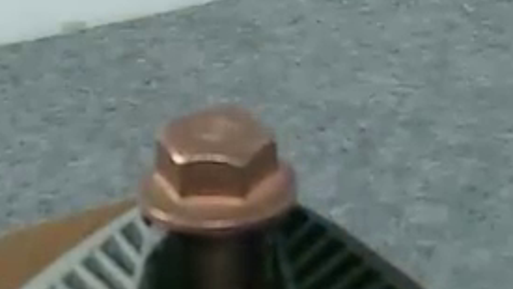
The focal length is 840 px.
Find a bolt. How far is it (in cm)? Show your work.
Location: (219, 168)
Edge pixels: (152, 170), (291, 170)
Size in the image = 291 - 152 = 139 px
True size ≈ 1.8 cm
Distance = focal length × true size / size in the image = 840 × 1.8 / 139 = 10.9 cm
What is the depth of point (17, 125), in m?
0.362
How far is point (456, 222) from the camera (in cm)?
33.7
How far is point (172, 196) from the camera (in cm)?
10.6
